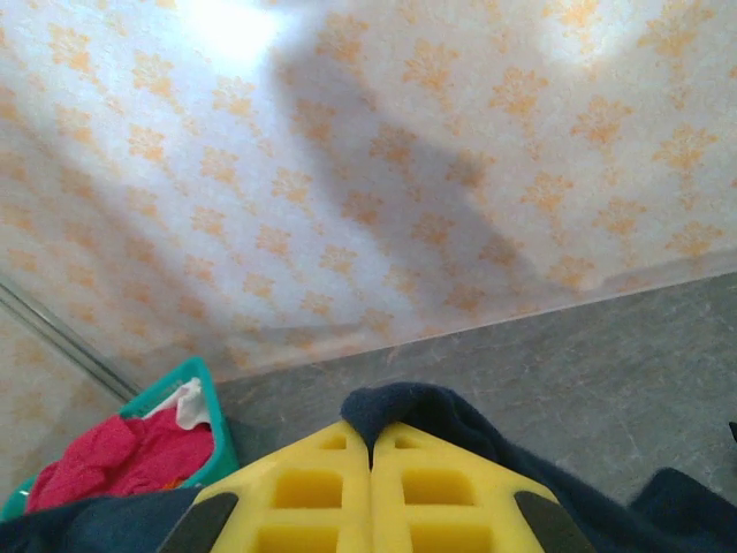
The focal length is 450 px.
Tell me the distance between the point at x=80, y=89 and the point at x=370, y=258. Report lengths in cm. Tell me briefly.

As the crow flies, the point at x=80, y=89 to the point at x=370, y=258 is 40.8 centimeters.

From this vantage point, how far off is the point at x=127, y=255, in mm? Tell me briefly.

The distance from the camera to the point at x=127, y=255 is 690 millimeters.

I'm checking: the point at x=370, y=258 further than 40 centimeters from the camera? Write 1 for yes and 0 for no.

1

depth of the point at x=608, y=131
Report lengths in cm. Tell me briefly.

The point at x=608, y=131 has a depth from the camera of 47.2 centimeters.

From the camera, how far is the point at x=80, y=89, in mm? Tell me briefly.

From where the picture was taken, the point at x=80, y=89 is about 528 millimeters away.

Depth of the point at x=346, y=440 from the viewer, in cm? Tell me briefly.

The z-distance from the camera to the point at x=346, y=440 is 8.1 centimeters.

